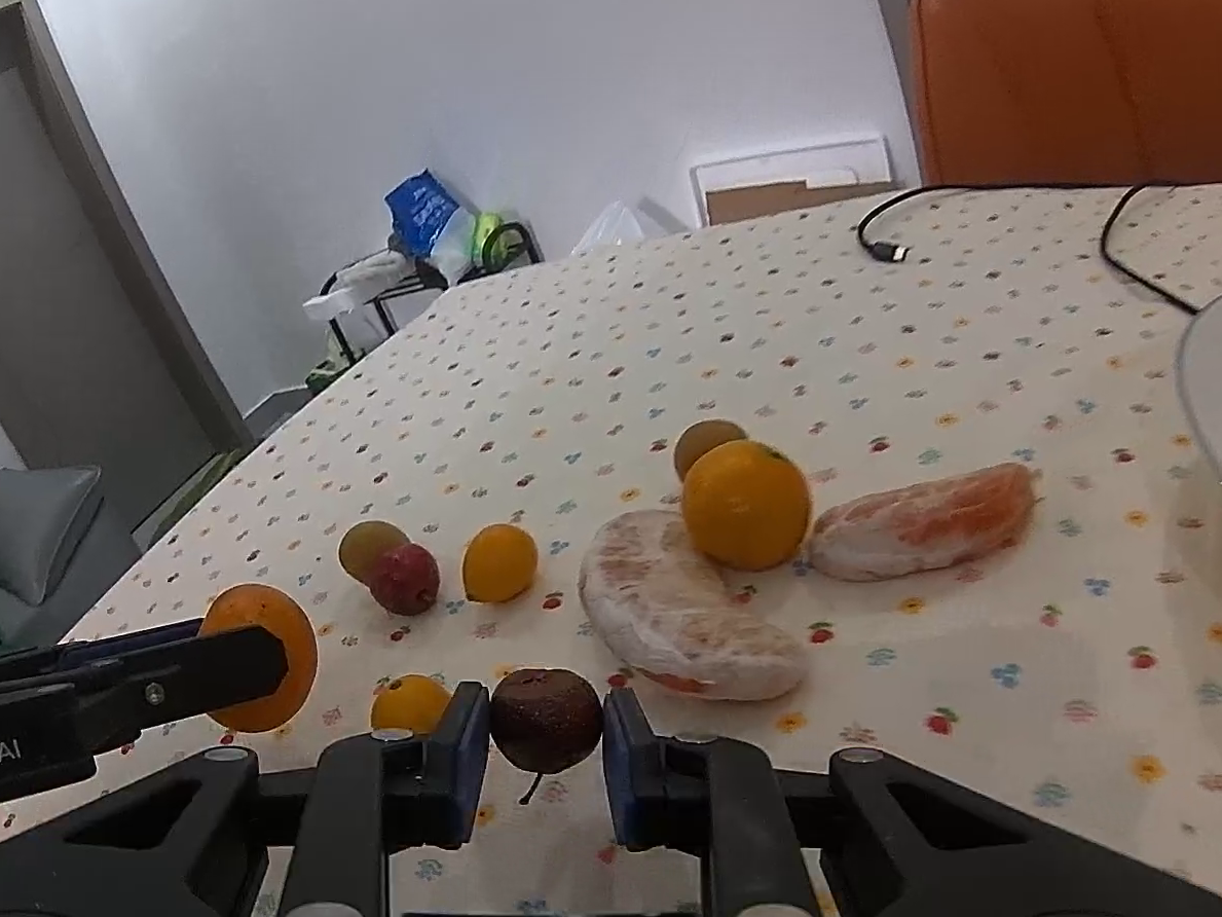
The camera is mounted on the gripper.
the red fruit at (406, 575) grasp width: 2.6 cm
